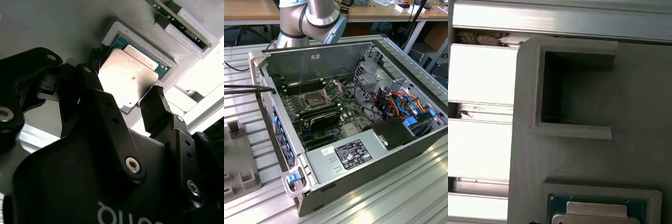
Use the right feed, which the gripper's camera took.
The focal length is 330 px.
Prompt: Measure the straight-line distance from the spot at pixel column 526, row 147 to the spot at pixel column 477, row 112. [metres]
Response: 0.035 m

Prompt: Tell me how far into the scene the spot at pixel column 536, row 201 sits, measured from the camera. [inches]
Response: 6.4 in

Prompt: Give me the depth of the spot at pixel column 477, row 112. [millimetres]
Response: 179 mm

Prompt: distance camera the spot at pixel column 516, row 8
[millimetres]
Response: 175 mm

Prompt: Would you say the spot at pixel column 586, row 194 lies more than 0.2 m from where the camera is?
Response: No

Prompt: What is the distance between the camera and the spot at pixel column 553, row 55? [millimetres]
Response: 134 mm

